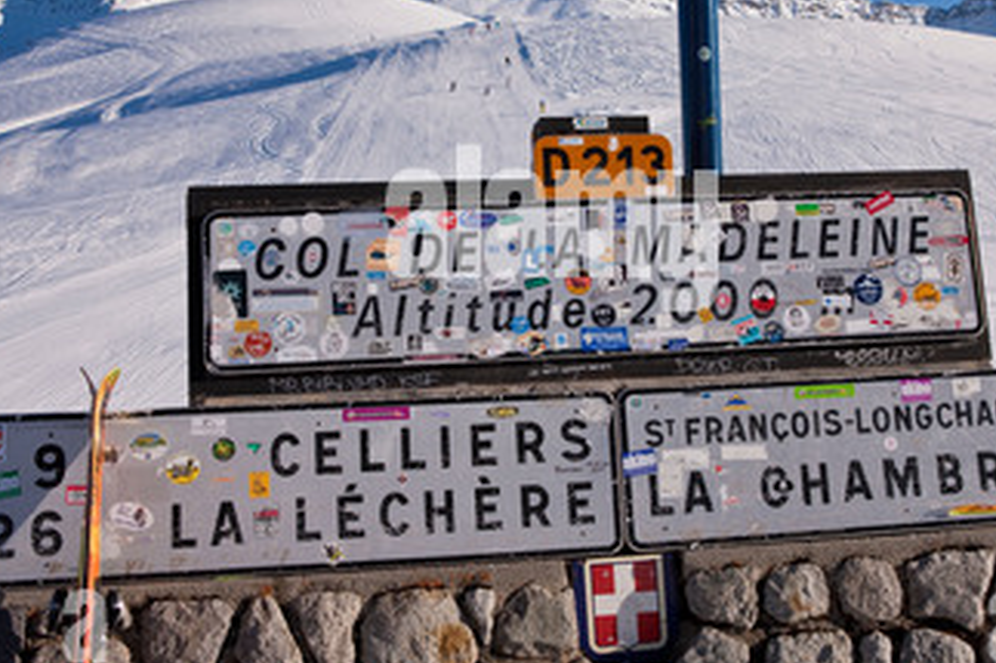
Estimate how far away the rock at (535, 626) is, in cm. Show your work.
Opposite edges: (493, 628), (577, 627)
True size ≈ 28.4 cm
Size in the image = √((577 - 493)² + (628 - 627)²) = 84 px
Focal length ≈ 1040 px
Distance = focal length × true size / size in the image = 1040 × 28.4 / 84 = 351.6 cm
